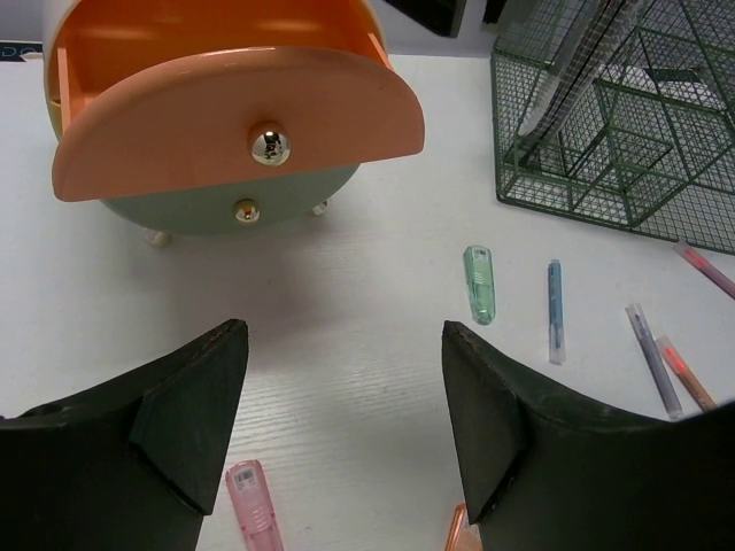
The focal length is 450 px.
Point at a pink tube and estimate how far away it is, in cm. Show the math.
Position in the image: (250, 505)
Opposite edges: (235, 513), (271, 503)
Apparent size = √((271 − 235)² + (513 − 503)²) = 37 px
Real size ≈ 2.5 cm
Distance from the camera = focal length × real size ÷ apparent size = 450 × 2.5 ÷ 37 = 30.4 cm
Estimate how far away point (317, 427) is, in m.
0.37
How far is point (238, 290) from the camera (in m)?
0.41
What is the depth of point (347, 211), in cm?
48.4
